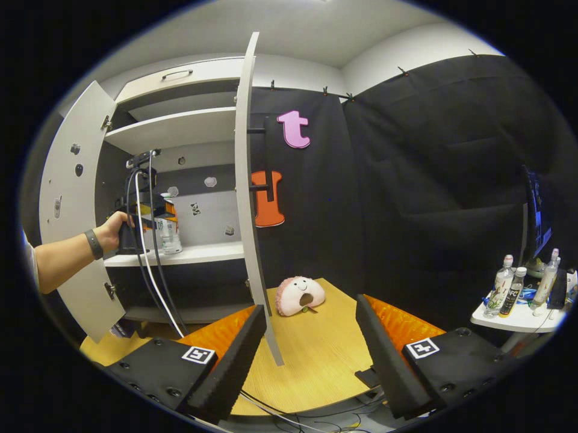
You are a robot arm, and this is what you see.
- depth of the pink plush toy located at (298, 296)
- about 72.5cm
- Compute the depth of pixel (371, 122) in camera coordinates.
- about 99.4cm
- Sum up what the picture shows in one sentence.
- An open gripper faces a plush toy on a wooden surface beside an open white cabinet, with a person's arm reaching in at the left and black cloth covering the walls.
- Find the distance between pixel (416, 160) and the camera.
- about 76.6cm
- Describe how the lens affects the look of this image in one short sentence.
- The wide fisheye lens bends straight lines and leaves dark, rounded corners.
- How far is the pink plush toy located at (298, 296) located from the bottle located at (170, 232)?
- about 55.6cm
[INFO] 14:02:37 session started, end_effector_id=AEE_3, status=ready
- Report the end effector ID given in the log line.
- The end effector ID is AEE_3.
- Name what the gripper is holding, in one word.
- Nothing
